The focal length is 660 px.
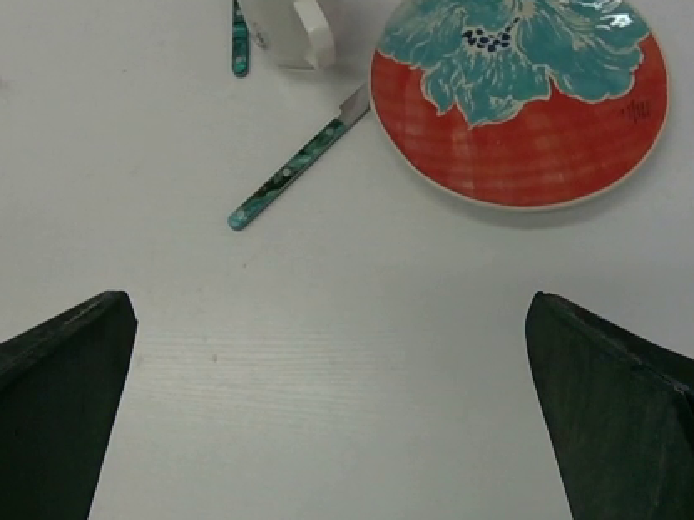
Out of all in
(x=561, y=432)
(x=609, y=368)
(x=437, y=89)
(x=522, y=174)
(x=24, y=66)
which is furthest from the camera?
(x=24, y=66)

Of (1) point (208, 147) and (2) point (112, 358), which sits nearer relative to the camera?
(2) point (112, 358)

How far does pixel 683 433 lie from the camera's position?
84 millimetres

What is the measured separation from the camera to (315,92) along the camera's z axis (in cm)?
50.8

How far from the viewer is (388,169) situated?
1.590 feet

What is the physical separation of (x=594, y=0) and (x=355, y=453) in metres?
0.374

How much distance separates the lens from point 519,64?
492 millimetres

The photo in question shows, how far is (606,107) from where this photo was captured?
18.55 inches

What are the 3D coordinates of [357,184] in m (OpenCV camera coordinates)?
(0.007, -0.055, 0.482)

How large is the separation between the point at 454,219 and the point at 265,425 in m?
0.190

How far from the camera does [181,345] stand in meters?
0.454

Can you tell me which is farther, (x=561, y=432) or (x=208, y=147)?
(x=208, y=147)

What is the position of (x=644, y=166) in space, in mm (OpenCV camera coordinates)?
(212, -67, 472)

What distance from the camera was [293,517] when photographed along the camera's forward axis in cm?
41.7

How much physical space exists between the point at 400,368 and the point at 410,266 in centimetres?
7.0

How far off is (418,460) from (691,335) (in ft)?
0.636

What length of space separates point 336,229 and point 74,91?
250 mm

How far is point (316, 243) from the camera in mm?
470

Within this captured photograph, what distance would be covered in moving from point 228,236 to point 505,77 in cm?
23.8

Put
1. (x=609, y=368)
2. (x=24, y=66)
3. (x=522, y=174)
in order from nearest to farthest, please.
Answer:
(x=609, y=368)
(x=522, y=174)
(x=24, y=66)

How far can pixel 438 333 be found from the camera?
1.462ft

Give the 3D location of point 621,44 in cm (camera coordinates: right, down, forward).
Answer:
(20.3, -15.9, 48.1)

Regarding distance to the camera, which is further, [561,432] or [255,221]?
[255,221]
